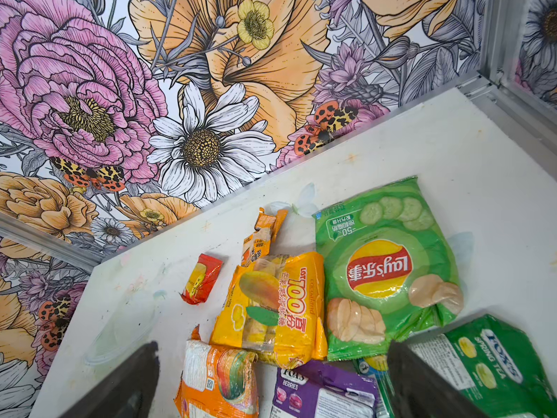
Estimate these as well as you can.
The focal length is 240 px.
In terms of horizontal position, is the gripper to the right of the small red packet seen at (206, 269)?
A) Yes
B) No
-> A
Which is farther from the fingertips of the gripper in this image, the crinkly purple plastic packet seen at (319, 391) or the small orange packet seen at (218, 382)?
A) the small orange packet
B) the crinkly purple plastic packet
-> A
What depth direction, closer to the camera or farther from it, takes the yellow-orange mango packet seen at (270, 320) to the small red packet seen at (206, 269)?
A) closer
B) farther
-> B
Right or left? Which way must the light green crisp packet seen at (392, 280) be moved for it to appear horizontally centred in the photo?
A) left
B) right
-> A
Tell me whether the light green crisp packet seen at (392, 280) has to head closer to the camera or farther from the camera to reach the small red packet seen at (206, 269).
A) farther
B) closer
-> A
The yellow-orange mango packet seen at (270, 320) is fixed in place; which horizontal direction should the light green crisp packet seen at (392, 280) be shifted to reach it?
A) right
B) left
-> B
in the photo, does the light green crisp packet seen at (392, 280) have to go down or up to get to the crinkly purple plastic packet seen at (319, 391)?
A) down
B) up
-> A
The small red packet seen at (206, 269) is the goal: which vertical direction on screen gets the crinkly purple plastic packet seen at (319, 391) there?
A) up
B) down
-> A
